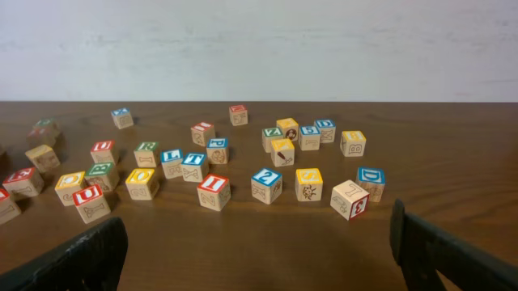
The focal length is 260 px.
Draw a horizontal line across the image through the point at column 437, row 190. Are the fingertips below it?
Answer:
Yes.
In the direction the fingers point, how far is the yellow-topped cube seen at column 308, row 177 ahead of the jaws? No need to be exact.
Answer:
Estimated 21 centimeters.
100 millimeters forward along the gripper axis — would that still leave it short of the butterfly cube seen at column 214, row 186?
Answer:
Yes
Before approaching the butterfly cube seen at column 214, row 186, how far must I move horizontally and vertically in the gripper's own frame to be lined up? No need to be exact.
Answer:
You'd move 5 centimeters left and 11 centimeters down.
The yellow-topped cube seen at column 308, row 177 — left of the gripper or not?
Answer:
No
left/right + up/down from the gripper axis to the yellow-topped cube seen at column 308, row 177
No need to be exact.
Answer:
Go 6 centimeters right and 10 centimeters down.
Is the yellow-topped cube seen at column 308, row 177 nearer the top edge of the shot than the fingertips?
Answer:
Yes.
